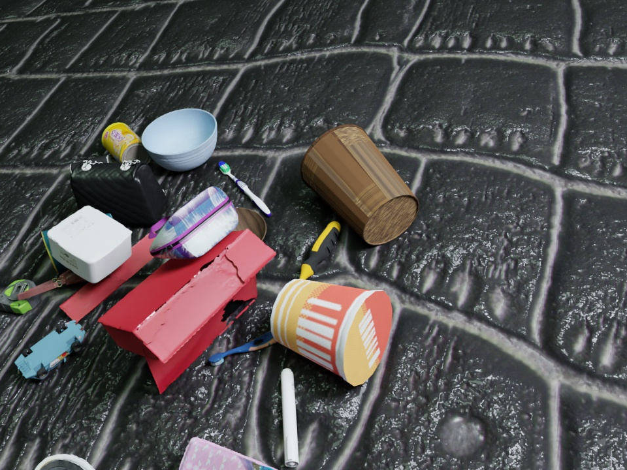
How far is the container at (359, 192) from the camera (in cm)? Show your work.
Opposite edges: (315, 139), (405, 230)
Physical size ≈ 20.5 cm
Size in the image = sqrt((405 - 315)^2 + (230 - 139)^2) = 128 px
Focal length ≈ 600 px
Depth = focal length * physical size / size in the image = 600 * 20.5 / 128 = 96.1 cm
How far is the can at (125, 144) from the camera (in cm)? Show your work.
Opposite edges: (109, 125), (146, 162)
Physical size ≈ 10.9 cm
Size in the image = sqrt((146 - 109)^2 + (162 - 125)^2) = 52 px
Depth = focal length * physical size / size in the image = 600 * 10.9 / 52 = 125.8 cm
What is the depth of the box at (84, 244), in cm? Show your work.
Opposite edges: (60, 222), (121, 265)
Physical size ≈ 12.2 cm
Size in the image = sqrt((121 - 60)^2 + (265 - 222)^2) = 75 px
Depth = focal length * physical size / size in the image = 600 * 12.2 / 75 = 97.6 cm
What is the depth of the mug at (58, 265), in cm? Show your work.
Opposite edges: (41, 235), (112, 216)
Physical size ≈ 12.9 cm
Size in the image = sqrt((112 - 41)^2 + (235 - 216)^2) = 73 px
Depth = focal length * physical size / size in the image = 600 * 12.9 / 73 = 106.0 cm
